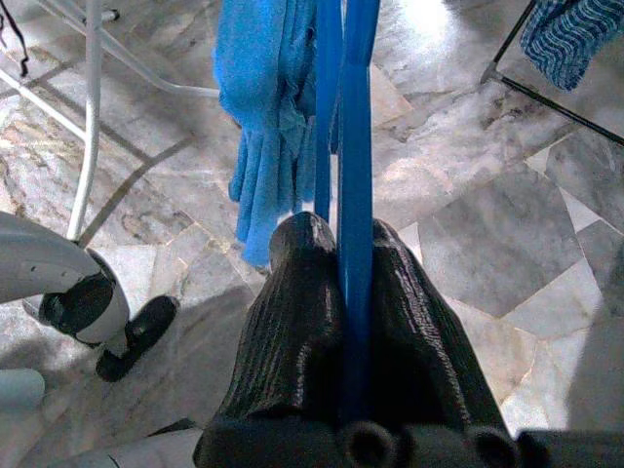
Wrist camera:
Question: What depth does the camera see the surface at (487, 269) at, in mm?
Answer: I'd estimate 943 millimetres.

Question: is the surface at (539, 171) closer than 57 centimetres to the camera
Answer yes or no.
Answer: no

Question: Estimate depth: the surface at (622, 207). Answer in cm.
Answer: Depth: 104.3 centimetres.

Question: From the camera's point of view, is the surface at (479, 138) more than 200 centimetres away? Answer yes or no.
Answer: no

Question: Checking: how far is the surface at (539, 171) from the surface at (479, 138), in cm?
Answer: It comes to 18.3 centimetres.

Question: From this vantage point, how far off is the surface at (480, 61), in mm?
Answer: 1217 millimetres from the camera.

